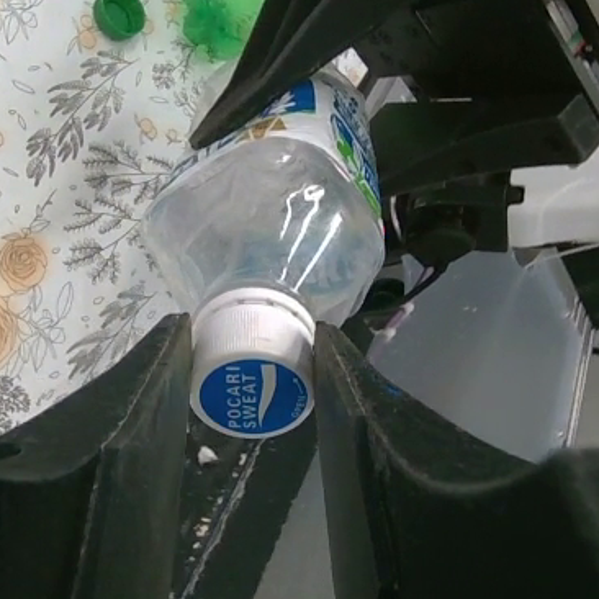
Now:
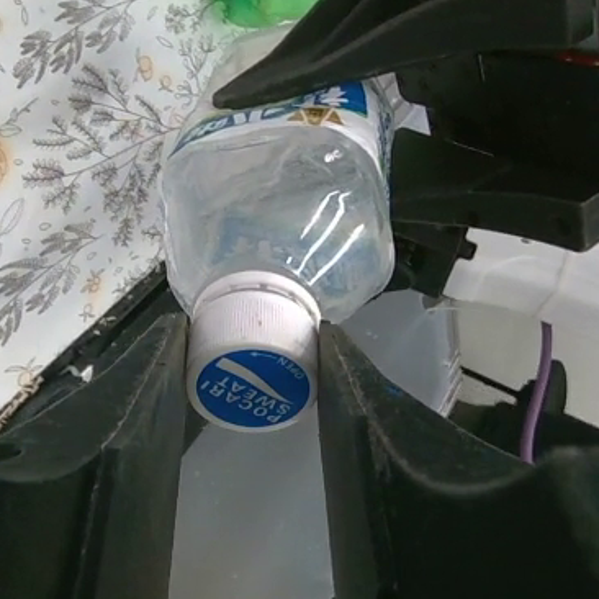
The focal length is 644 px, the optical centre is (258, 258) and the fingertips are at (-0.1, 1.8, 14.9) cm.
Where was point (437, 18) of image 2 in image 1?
out of view
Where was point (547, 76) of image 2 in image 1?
[481, 6]
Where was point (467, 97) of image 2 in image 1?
[425, 54]
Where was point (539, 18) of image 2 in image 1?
out of view
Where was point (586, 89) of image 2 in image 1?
[518, 5]
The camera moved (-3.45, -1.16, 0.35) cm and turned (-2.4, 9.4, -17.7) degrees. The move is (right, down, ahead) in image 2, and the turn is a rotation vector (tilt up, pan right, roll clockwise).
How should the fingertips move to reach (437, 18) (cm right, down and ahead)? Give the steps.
Match in image 1: out of view, so can't triangulate
Estimated depth ≈ 19.1 cm
Right of the camera = (x - centre x) × depth / focal length = (437 - 258) × 19.1 / 644 = 5.3 cm
Down from the camera = (y - centre y) × depth / focal length = (18 - 258) × 19.1 / 644 = -7.1 cm
Offset = (right, down, depth) - fingertips = (5.3, -7.1, 19.1) - (-0.1, 1.8, 14.9) = (5.4, -8.9, 4.2) cm
Is that point where the fingertips would close? no
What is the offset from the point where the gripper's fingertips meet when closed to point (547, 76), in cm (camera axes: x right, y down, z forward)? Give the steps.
Match in image 1: (481, 6)
Lens distortion: small
Corrected for the turn = (481, 6) rotated by (2.4, -9.4, 17.7) degrees = (438, 50)
Shift in x = 438 - 547 = -109 px
Pixels from centre = 438 - 258 = 180 px
Depth = (focal length × move right - pixels from centre × move ahead) / shift = (644 × (-3.45) - 180 × 0.35) / (-109) = (-2221.8 - 63) / (-109) = -2284.8 / (-109) = 21.0 cm
Right of the camera ≈ 9.5 cm
Down from the camera ≈ -6.0 cm
Offset = (right, down, depth) - fingertips = (9.5, -6.0, 21.0) - (-0.1, 1.8, 14.9) = (9.6, -7.8, 6.1) cm
Is that point where the fingertips would close? no
